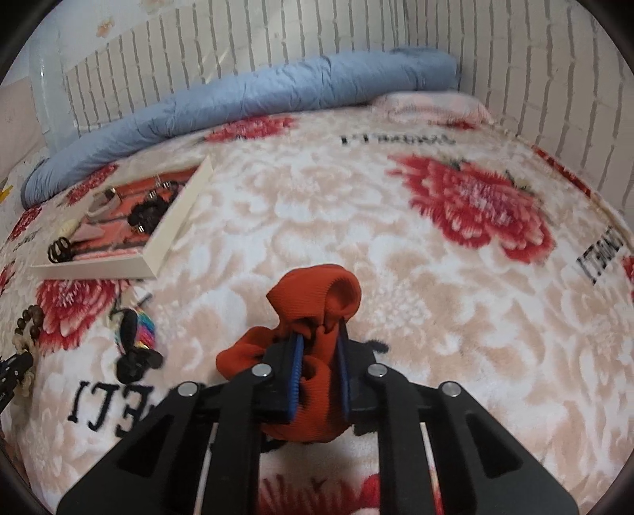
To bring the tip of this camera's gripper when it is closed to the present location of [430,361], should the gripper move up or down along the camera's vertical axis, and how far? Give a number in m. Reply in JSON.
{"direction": "down", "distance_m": 0.031}

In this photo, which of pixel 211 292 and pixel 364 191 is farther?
pixel 364 191

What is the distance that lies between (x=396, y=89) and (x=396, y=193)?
0.584 meters

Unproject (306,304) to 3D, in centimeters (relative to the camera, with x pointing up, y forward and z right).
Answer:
(-1.8, 9.6, -0.5)

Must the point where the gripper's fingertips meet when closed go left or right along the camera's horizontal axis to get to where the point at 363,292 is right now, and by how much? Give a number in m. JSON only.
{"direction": "right", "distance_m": 0.035}

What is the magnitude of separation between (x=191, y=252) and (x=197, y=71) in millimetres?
1121

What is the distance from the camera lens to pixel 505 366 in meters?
0.126

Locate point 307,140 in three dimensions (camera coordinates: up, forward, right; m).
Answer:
(0.239, 0.449, -0.021)

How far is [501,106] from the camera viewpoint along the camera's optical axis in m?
0.509

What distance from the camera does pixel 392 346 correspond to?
153 millimetres

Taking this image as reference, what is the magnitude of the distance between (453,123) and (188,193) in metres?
0.744

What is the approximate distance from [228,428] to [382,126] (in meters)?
0.634

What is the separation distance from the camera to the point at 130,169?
1.603 ft

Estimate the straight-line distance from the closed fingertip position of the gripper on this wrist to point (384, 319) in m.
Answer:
0.062

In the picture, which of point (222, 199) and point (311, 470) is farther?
point (222, 199)

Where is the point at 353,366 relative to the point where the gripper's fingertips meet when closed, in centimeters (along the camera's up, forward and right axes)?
(-0.1, -5.1, 1.1)

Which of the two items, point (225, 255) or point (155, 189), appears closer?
point (225, 255)

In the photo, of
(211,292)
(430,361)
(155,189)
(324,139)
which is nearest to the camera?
(430,361)

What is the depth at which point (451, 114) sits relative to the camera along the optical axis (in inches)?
23.22

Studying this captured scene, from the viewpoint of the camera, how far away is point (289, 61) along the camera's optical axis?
867mm

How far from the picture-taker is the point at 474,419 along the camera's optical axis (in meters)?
0.047

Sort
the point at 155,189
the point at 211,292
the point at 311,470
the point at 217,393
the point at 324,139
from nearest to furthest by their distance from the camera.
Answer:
1. the point at 217,393
2. the point at 311,470
3. the point at 211,292
4. the point at 155,189
5. the point at 324,139

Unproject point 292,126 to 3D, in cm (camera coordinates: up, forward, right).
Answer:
(33.0, 53.9, -6.3)

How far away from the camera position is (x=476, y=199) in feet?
0.937

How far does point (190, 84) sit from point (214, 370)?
125.5 cm

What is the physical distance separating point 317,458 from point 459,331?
0.426 feet

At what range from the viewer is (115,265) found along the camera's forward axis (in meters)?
0.198
